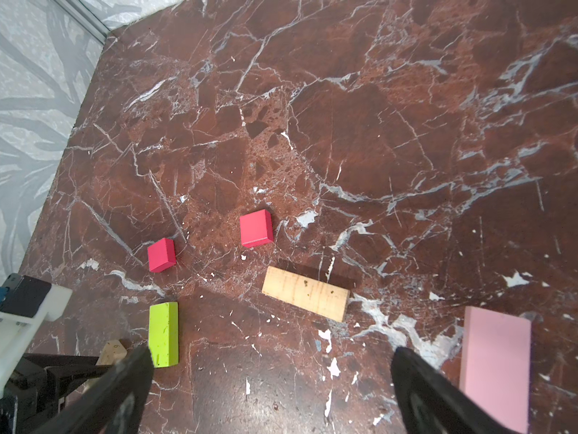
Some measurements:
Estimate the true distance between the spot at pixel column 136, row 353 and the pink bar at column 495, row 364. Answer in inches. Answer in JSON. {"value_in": 8.0}
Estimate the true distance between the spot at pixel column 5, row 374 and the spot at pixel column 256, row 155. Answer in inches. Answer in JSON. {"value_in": 11.6}
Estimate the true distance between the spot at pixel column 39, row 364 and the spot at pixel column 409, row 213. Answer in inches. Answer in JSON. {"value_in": 15.3}
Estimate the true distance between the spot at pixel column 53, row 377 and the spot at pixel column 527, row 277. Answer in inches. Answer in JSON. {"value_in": 15.4}
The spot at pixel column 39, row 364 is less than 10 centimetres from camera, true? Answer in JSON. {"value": false}
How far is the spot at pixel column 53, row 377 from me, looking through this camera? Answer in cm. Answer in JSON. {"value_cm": 20.4}
